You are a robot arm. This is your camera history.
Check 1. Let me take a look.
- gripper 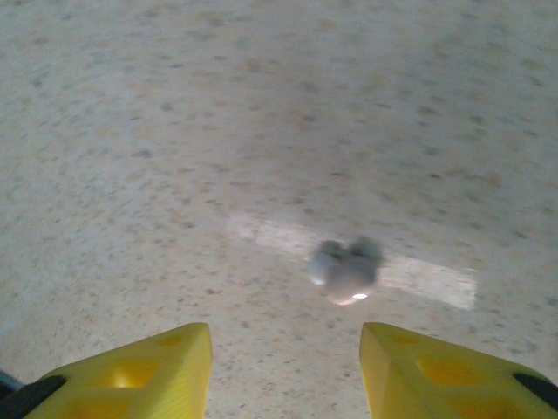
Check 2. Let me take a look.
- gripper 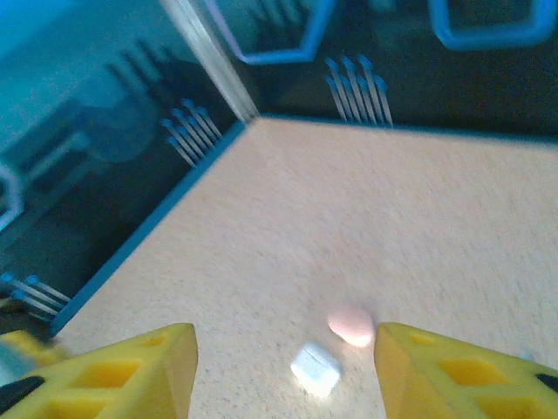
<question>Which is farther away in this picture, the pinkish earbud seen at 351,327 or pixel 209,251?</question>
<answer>pixel 209,251</answer>
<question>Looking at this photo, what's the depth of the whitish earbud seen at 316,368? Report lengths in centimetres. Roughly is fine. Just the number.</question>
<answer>40</answer>
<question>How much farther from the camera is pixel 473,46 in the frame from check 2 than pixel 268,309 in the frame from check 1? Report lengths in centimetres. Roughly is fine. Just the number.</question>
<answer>29</answer>
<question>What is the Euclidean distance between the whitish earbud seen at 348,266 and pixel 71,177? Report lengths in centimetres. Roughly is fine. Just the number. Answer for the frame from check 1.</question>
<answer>16</answer>
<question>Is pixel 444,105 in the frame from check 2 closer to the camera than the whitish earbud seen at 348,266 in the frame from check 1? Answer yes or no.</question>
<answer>No.</answer>
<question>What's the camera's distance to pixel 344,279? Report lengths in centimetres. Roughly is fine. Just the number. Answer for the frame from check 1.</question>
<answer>13</answer>
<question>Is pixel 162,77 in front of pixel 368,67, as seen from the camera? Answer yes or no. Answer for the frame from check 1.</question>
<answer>No.</answer>
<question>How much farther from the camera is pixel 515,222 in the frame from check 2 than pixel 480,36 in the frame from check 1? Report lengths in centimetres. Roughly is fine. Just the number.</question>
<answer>33</answer>
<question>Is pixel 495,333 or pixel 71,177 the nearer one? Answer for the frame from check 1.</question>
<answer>pixel 495,333</answer>
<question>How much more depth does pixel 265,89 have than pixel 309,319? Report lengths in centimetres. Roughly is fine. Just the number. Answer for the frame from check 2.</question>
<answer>38</answer>
